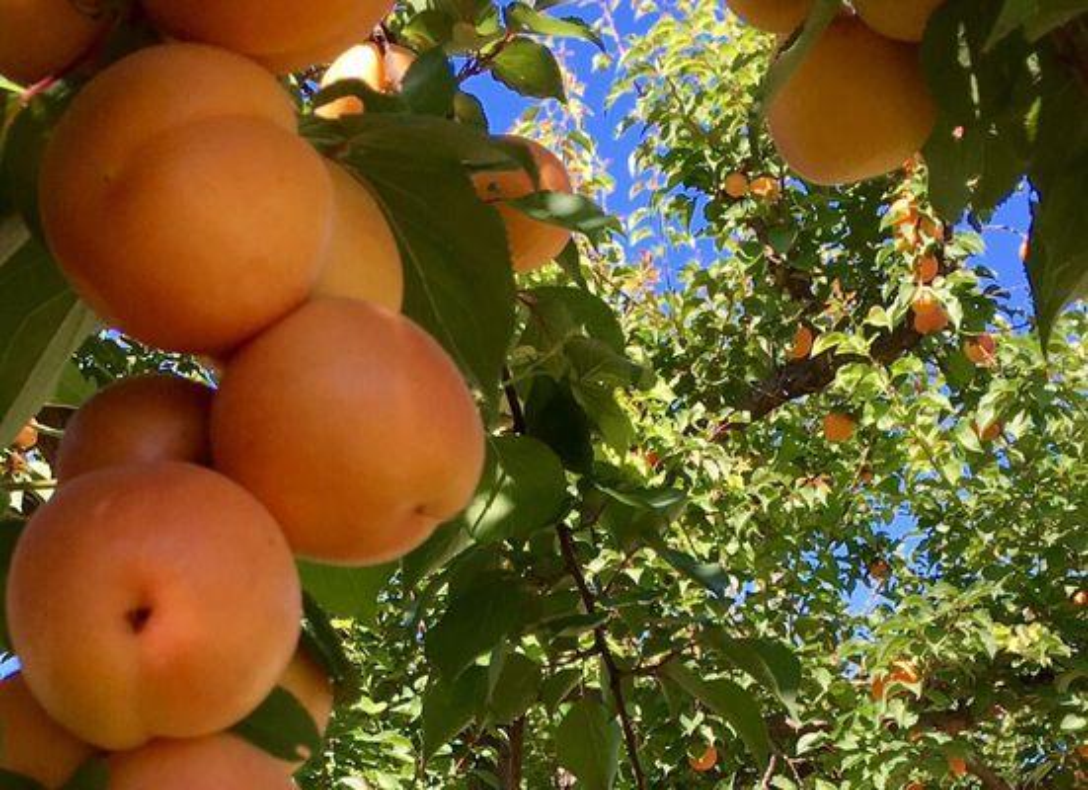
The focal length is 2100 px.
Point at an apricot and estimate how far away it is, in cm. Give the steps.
Location: (184, 198)
Edges: (129, 60), (243, 340)
Apparent size = √((243 - 129)² + (340 - 60)²) = 302 px
True size ≈ 4.7 cm
Depth = focal length × true size / apparent size = 2100 × 4.7 / 302 = 32.7 cm
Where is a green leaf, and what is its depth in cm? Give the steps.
Location: (443, 236)
Edges: (393, 115), (496, 392)
Apparent size = √((496 - 393)² + (392 - 115)²) = 296 px
True size ≈ 5.7 cm
Depth = focal length × true size / apparent size = 2100 × 5.7 / 296 = 40.4 cm
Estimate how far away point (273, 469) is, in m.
0.31
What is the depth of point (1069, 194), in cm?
45.6
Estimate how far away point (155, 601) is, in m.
0.29
